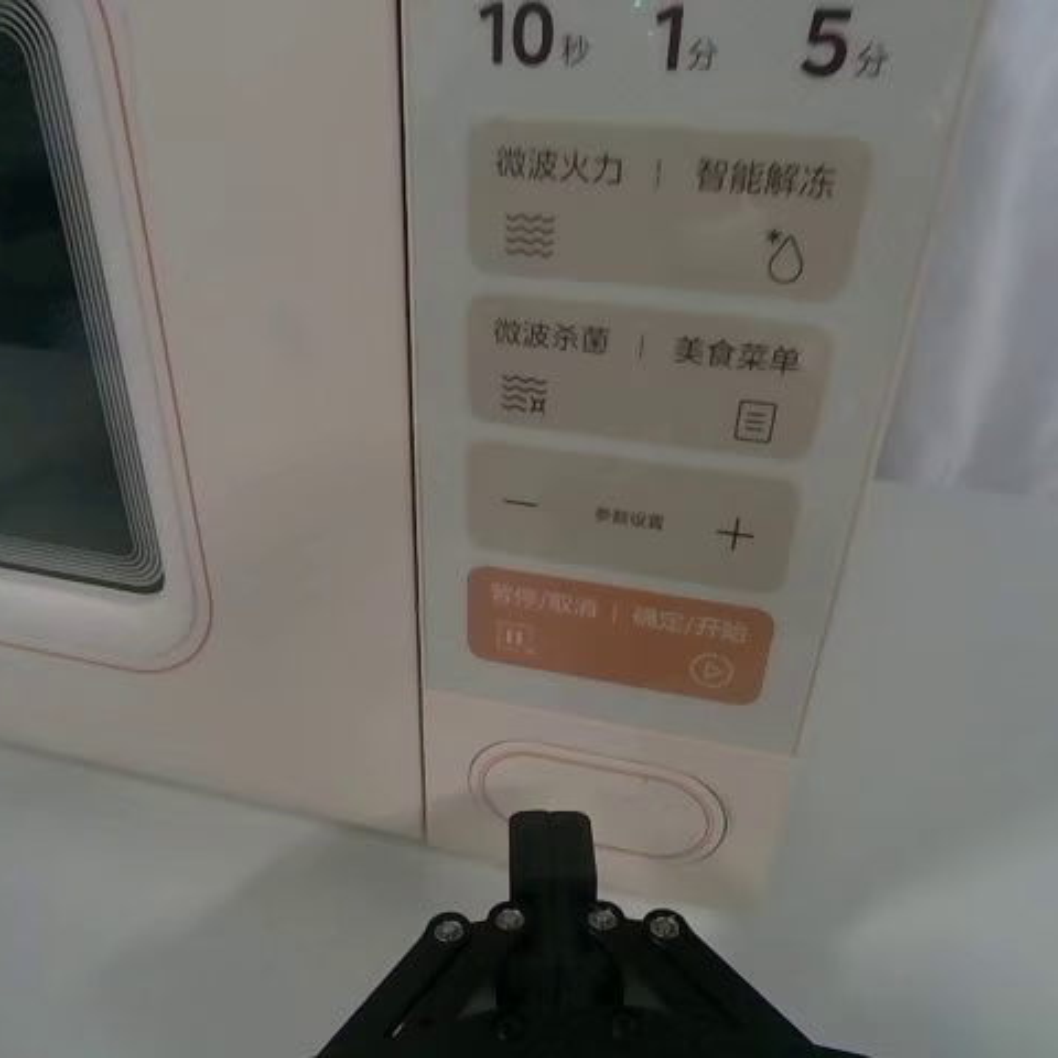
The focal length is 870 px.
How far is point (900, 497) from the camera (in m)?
0.410
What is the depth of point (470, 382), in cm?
14.9
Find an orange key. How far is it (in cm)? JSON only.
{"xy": [618, 635], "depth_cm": 16.8}
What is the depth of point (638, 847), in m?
0.197
